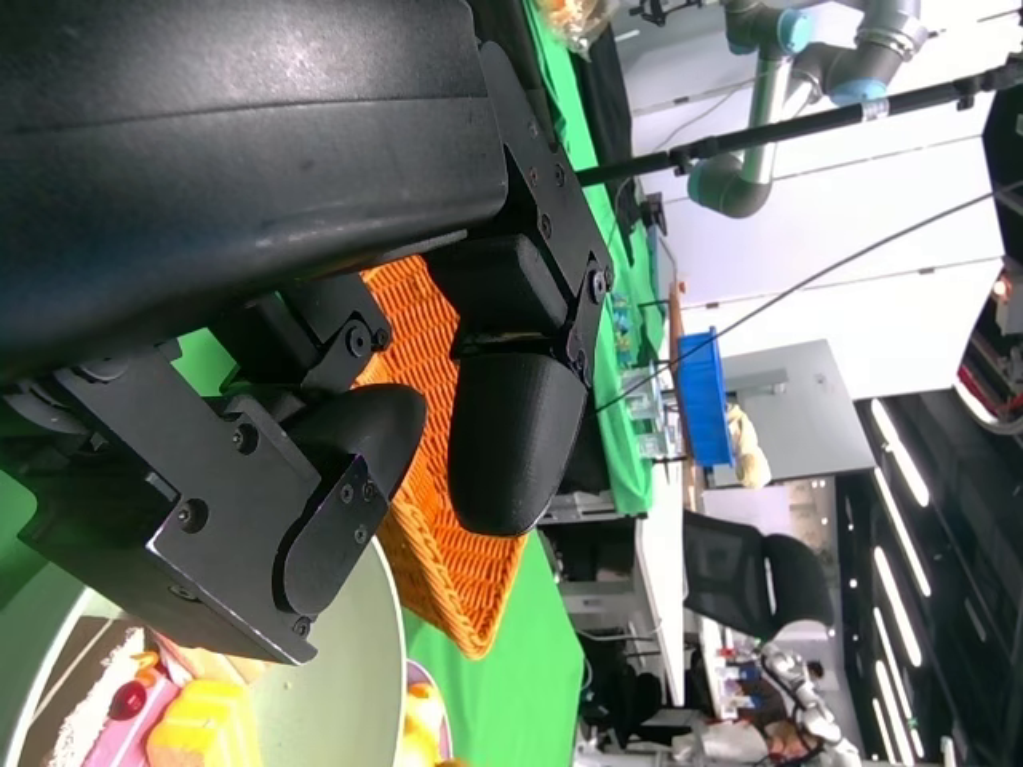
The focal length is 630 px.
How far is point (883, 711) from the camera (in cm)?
486.5
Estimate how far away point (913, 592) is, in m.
5.115
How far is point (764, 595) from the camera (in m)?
2.050
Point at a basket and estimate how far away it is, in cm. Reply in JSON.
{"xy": [421, 536], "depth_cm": 39.4}
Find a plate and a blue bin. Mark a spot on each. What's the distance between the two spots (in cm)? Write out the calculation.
Plate: pixel (328, 711), depth ≈ 33.6 cm
Blue bin: pixel (700, 376), depth ≈ 119.0 cm
Gap across the image ≈ 48.3 cm
Depth gap = 119.0 − 33.6 = 85.4 cm
Distance = √(gap across the image² + depth gap²) = √(48.3² + 85.4²) = 98.1 cm
